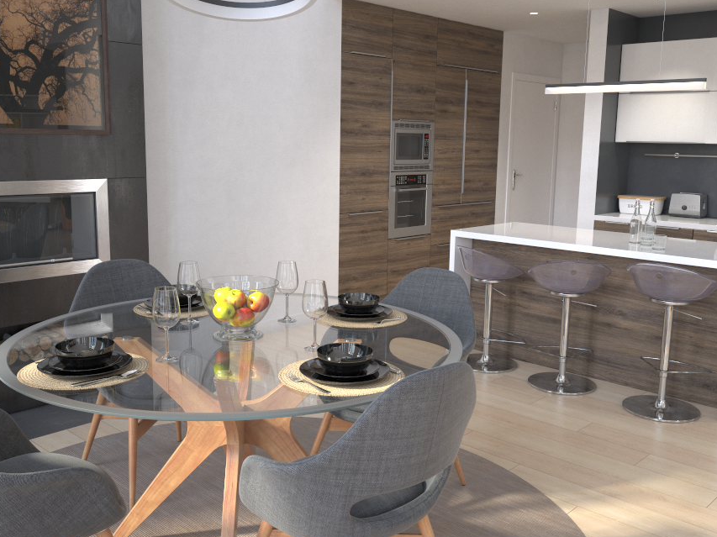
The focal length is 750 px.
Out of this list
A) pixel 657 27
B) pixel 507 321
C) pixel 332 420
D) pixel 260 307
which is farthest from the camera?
pixel 657 27

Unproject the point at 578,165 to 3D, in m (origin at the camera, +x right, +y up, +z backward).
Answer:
(2.41, 1.12, -8.16)

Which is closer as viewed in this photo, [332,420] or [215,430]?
[215,430]

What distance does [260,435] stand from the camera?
8.41 ft

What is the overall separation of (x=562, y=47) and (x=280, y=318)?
6450 mm

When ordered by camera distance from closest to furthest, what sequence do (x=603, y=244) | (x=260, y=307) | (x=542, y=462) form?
1. (x=260, y=307)
2. (x=542, y=462)
3. (x=603, y=244)

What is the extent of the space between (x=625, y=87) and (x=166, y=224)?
2965 millimetres

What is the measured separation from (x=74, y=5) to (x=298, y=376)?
2.71 m

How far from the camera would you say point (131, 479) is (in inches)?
114

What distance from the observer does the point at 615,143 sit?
249 inches

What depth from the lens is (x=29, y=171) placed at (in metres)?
3.79

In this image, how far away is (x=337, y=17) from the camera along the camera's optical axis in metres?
5.63

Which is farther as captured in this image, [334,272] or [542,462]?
[334,272]

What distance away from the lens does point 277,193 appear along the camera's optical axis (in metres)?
5.43

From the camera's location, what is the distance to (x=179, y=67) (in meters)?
4.70

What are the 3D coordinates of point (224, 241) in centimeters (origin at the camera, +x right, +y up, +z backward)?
(-92, 19, -513)

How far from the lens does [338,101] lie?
18.9ft

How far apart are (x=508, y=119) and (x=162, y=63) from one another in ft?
13.1

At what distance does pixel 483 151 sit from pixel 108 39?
4174mm

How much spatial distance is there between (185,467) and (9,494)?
873mm

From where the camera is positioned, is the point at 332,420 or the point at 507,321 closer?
the point at 332,420

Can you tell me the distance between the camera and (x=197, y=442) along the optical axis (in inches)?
101

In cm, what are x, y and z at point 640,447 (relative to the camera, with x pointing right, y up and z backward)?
(136, -86, -359)
